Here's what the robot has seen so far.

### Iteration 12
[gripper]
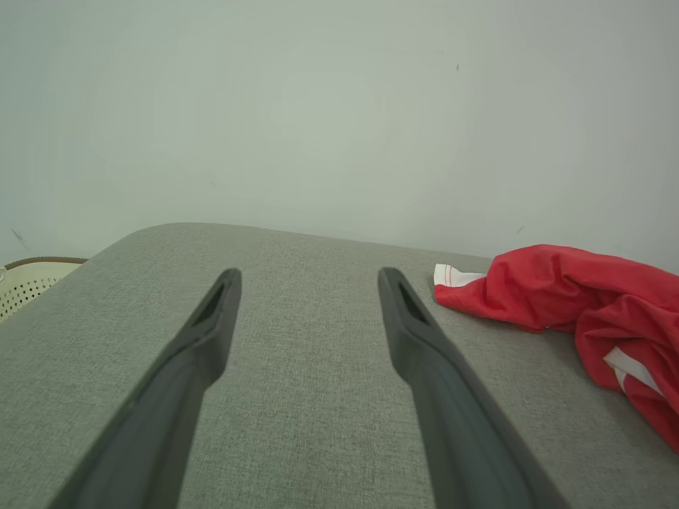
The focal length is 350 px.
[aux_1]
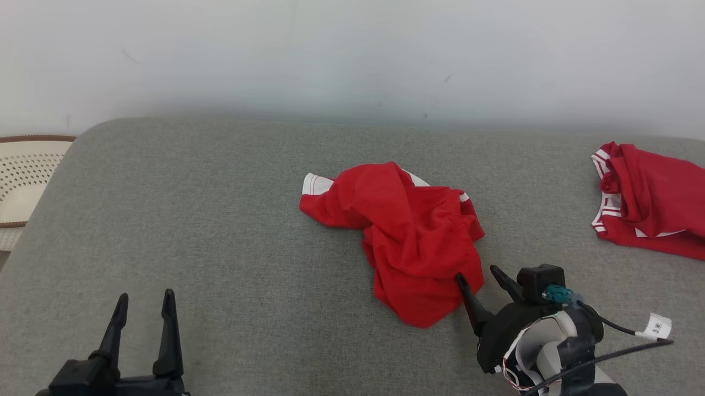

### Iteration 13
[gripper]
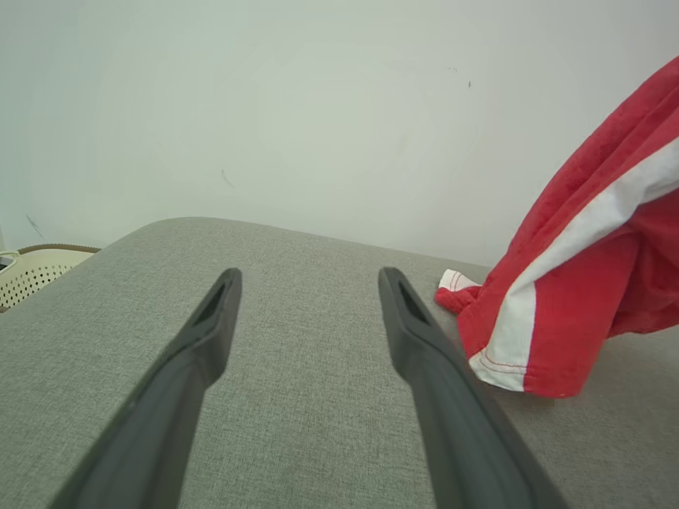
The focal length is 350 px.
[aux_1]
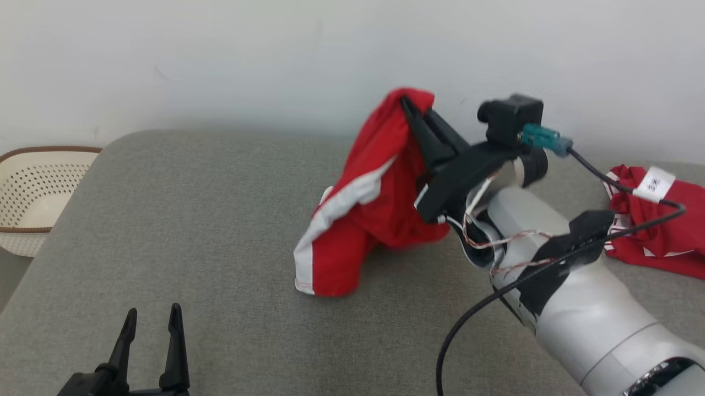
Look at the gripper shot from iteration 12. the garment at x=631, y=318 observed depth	0.254 m.
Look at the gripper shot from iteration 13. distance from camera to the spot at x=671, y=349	0.373 m.
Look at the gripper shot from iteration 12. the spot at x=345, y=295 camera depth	0.334 m.
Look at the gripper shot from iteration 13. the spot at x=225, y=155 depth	0.601 m.
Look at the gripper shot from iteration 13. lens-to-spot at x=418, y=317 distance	0.089 m.
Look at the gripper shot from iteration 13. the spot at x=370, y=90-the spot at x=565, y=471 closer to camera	The spot at x=565, y=471.
